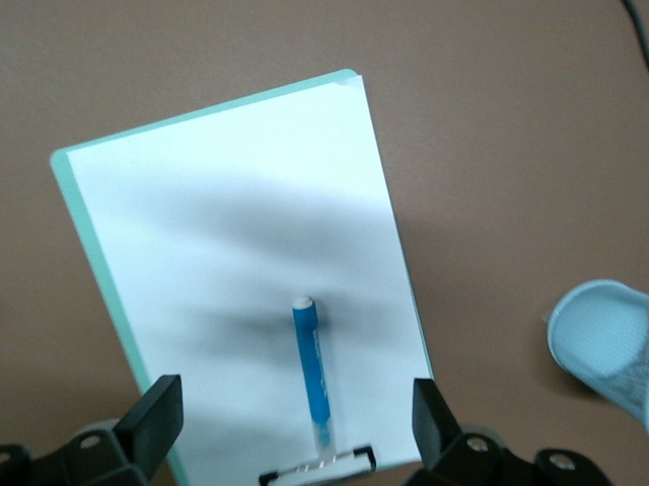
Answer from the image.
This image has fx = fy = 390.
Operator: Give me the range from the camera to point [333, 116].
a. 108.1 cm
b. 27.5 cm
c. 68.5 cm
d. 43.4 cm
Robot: b
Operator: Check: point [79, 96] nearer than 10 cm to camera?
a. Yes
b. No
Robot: b
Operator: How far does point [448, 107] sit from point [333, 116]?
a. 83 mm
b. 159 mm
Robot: a
